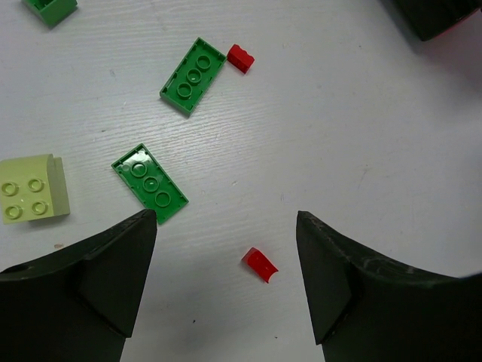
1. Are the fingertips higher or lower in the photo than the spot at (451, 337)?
Higher.
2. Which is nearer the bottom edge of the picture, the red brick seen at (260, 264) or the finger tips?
The red brick seen at (260, 264).
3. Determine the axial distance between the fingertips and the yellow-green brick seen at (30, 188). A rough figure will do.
4 centimetres.
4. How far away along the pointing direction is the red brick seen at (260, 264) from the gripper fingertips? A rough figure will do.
3 centimetres.
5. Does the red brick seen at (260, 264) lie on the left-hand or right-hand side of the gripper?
Right.
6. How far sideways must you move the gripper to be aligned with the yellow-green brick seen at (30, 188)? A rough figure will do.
Left: 14 centimetres.
